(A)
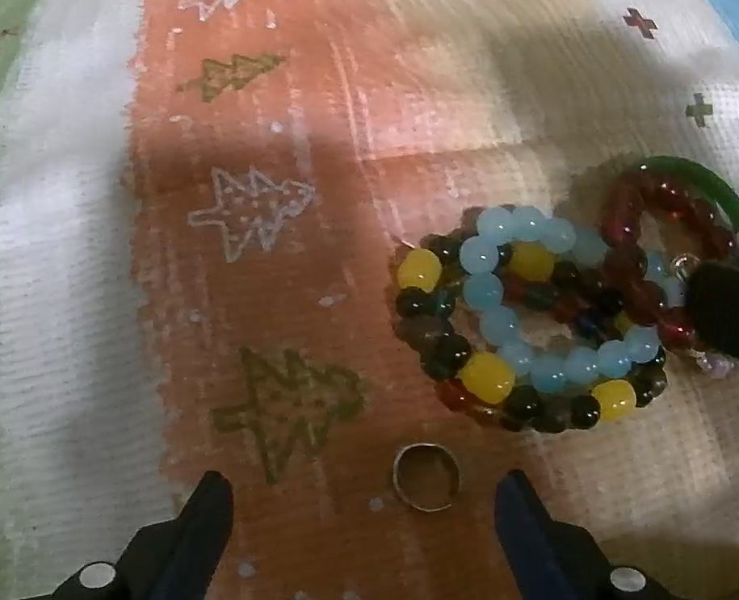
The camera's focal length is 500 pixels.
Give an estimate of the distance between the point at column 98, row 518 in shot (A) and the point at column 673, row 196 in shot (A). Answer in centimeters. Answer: 22.4
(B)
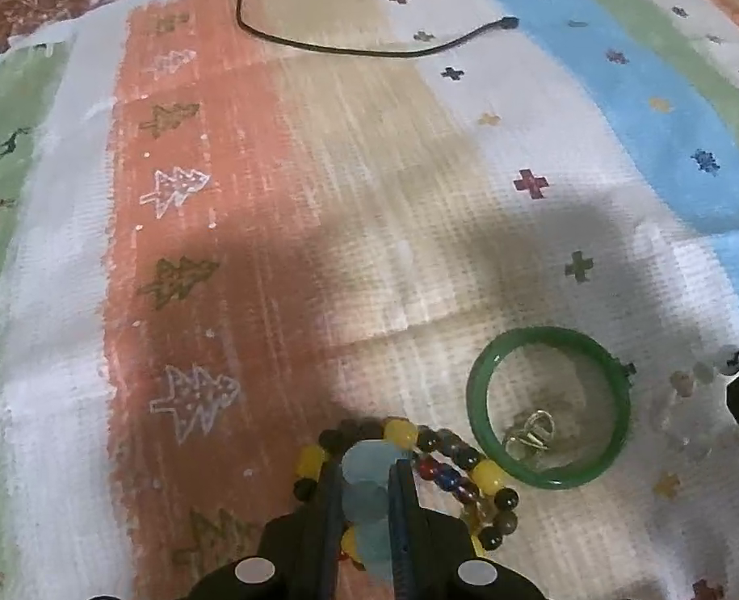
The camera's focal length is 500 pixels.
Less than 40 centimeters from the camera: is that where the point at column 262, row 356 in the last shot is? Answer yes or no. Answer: yes
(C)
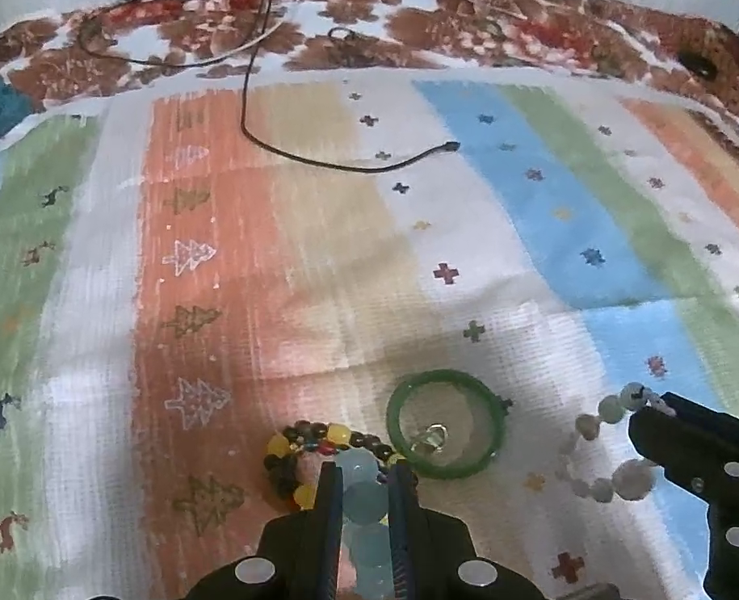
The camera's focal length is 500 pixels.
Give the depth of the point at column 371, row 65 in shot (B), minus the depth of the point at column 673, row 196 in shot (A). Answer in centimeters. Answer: 16.0
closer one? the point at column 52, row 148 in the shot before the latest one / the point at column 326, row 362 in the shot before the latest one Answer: point at column 326, row 362 in the shot before the latest one
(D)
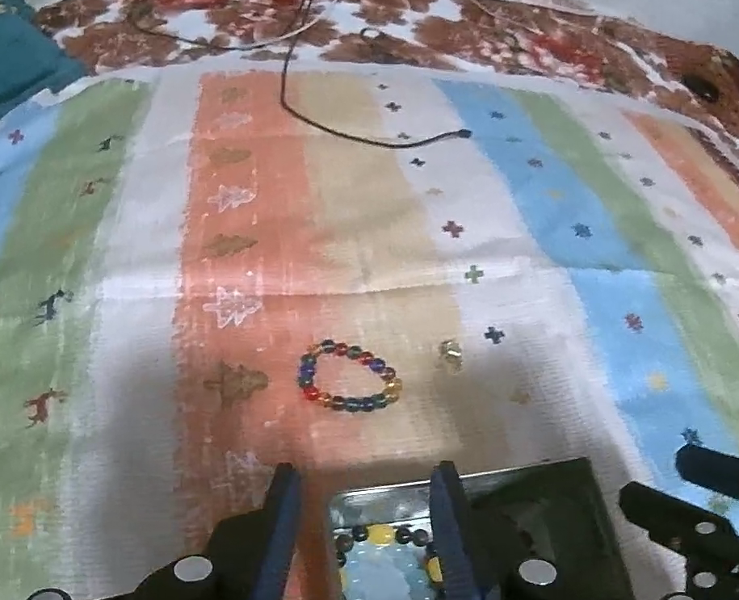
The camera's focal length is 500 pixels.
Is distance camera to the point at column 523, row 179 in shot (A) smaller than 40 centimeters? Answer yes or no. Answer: yes
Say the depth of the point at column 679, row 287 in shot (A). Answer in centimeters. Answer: 14.0
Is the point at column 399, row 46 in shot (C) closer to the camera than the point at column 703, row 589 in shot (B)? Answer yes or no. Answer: no
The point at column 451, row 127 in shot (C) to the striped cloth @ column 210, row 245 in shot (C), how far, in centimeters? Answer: 30.2
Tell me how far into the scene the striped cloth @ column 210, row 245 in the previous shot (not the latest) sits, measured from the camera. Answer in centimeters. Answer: 38.0
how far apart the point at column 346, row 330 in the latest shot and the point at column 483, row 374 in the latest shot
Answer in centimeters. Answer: 10.2
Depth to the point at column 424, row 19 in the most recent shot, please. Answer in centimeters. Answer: 78.8
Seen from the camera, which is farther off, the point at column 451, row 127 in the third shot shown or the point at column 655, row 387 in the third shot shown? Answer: point at column 451, row 127 in the third shot shown
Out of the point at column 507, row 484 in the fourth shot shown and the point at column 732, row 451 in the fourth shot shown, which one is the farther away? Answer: point at column 732, row 451 in the fourth shot shown
